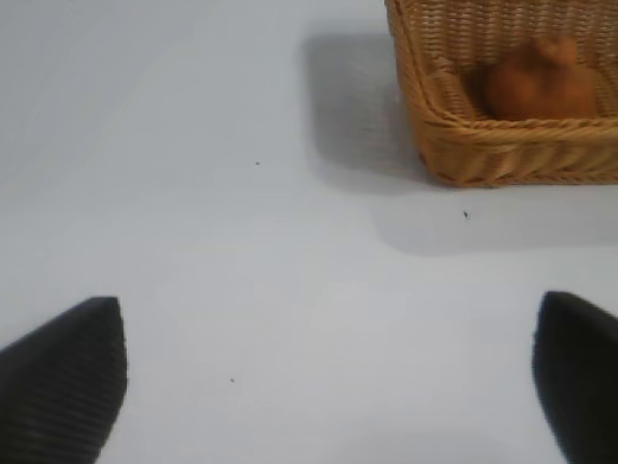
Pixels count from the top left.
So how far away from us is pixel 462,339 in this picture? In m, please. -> I'd estimate 0.402 m.
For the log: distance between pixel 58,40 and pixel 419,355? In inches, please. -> Close to 17.5 in.
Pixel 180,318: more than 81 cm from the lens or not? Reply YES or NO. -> NO
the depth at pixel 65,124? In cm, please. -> 51.7 cm or so.
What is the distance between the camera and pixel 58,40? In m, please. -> Its depth is about 0.585 m.
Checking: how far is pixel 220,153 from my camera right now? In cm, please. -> Maybe 49.8 cm.
